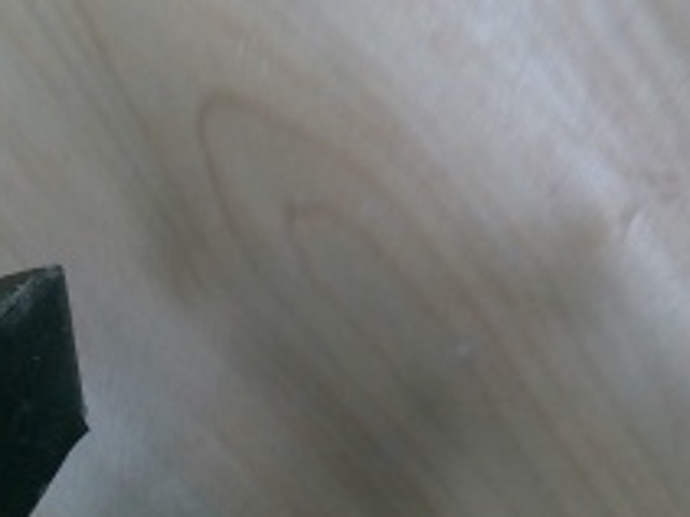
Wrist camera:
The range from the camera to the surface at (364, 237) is one hundred nineteen millimetres.
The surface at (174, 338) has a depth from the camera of one hundred twenty-two millimetres.
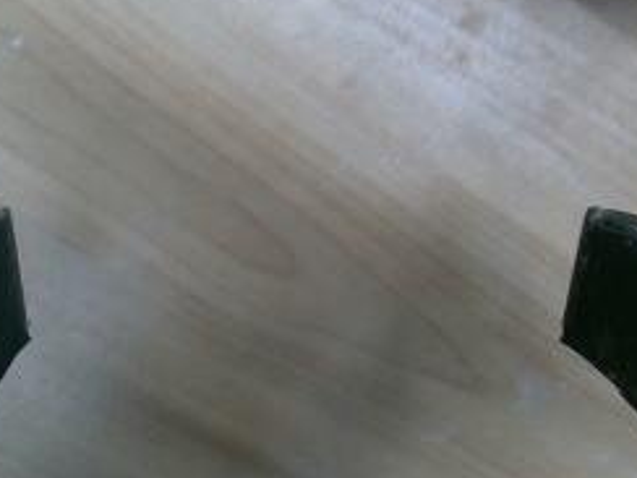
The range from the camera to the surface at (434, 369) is one hundred twenty-six millimetres.
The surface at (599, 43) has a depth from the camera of one hundred thirteen millimetres.
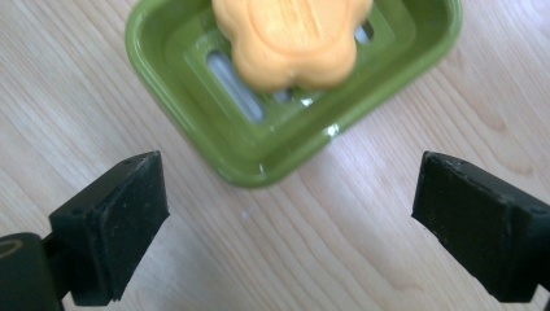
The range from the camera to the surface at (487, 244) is sixty-three millimetres.
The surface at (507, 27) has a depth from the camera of one hundred fifty-eight millimetres.
